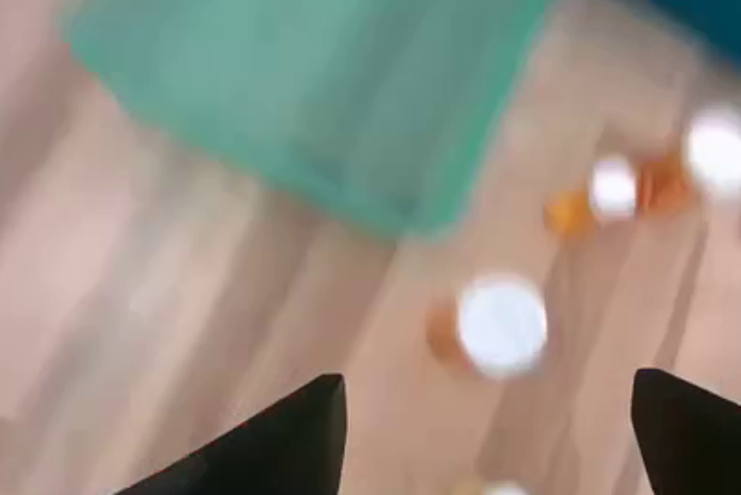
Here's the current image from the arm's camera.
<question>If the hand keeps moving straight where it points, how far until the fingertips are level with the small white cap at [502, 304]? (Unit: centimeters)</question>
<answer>16.6 cm</answer>
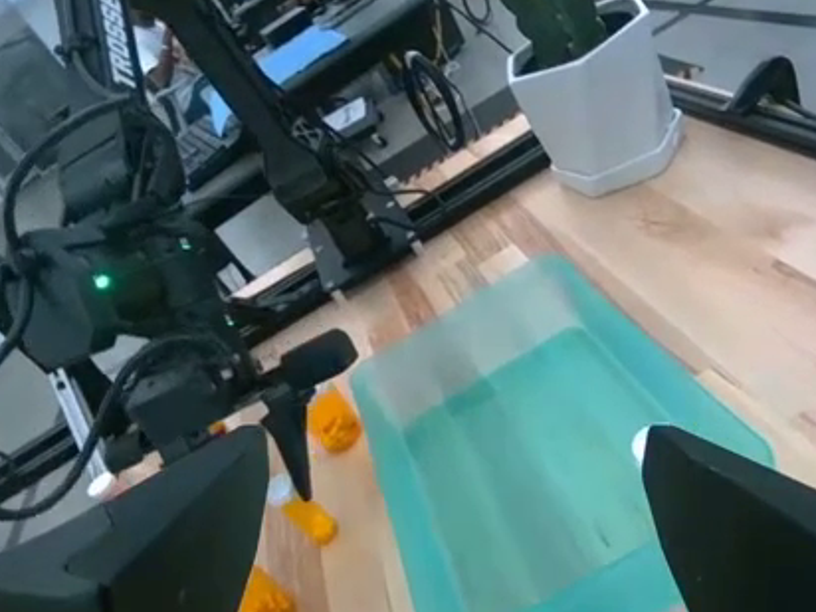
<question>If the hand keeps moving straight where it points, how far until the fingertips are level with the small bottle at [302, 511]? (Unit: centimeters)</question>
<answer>30.4 cm</answer>
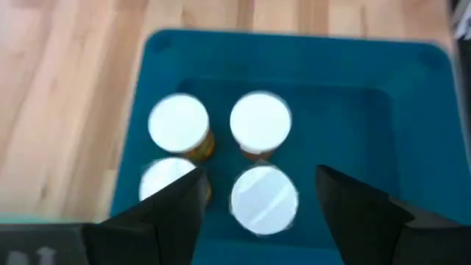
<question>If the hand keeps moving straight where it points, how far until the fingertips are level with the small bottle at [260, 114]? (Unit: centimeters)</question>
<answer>7.7 cm</answer>
